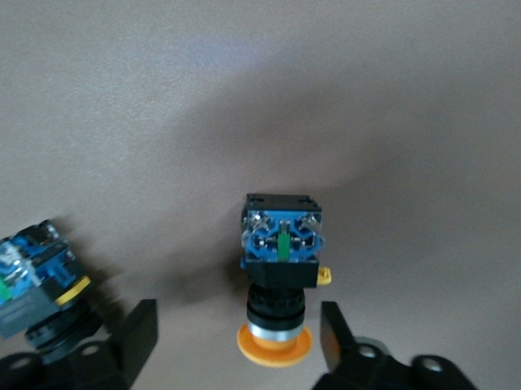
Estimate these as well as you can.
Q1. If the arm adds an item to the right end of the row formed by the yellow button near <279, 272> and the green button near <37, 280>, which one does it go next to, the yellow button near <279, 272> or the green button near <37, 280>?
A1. The yellow button.

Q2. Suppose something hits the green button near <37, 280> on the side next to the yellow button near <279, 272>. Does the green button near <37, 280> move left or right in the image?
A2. Left.

